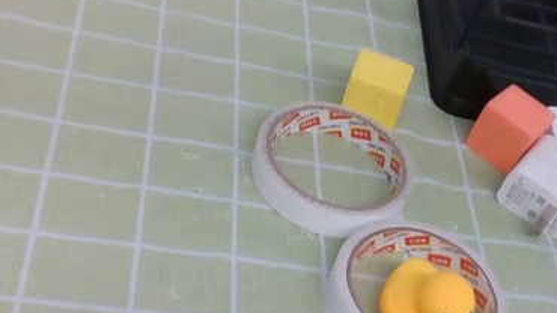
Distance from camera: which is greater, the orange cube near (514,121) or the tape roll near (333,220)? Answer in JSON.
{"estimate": "orange cube"}
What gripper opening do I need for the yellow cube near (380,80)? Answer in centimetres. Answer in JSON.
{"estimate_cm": 3.4}
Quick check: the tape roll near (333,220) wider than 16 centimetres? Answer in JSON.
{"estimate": false}
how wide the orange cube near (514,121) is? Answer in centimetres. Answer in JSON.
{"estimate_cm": 3.9}
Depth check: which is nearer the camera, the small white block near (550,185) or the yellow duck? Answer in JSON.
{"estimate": "yellow duck"}
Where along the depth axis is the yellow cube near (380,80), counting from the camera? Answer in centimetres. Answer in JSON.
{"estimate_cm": 54.4}
